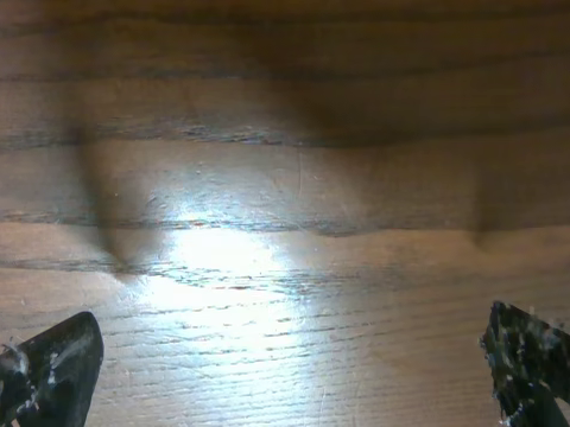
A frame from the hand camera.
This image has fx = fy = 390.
The spot at (320, 61) has a depth from the camera of four inches.
The distance from the camera to the spot at (76, 405) is three inches.
Going straight from the spot at (93, 220) to the spot at (76, 405) covers two inches.
Between the spot at (248, 186) and the spot at (329, 343), the lens is nearest to the spot at (248, 186).
Relative to the camera, the spot at (93, 220) sits at a depth of four inches.
